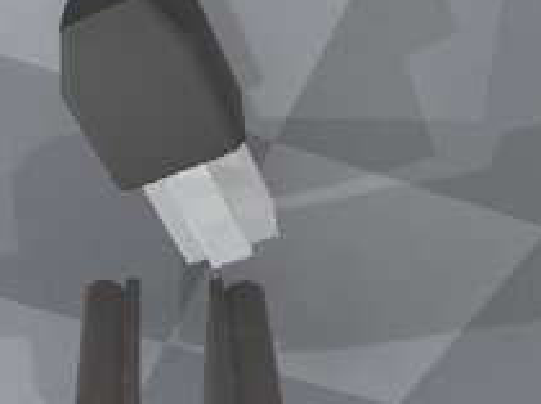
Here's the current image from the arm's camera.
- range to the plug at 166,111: 8.5 cm
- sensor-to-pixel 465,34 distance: 9.8 cm
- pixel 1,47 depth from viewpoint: 9.3 cm
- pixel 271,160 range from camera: 10.6 cm
